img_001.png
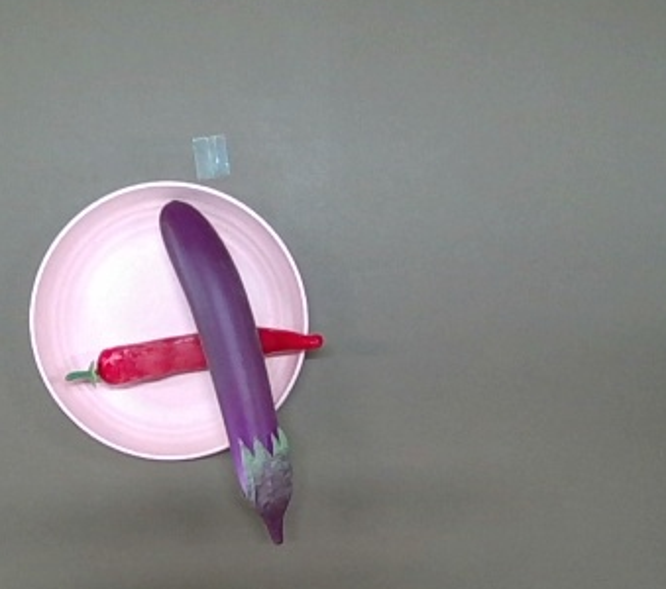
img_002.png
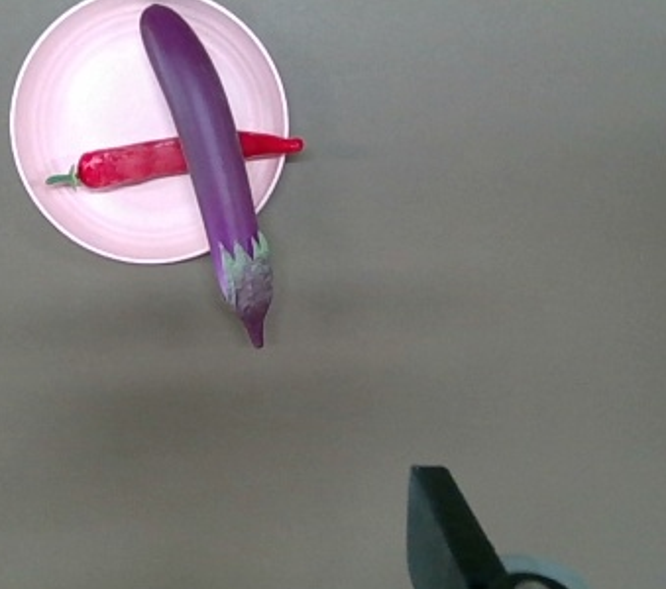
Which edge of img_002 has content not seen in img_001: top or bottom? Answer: bottom
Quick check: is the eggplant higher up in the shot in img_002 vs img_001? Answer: yes
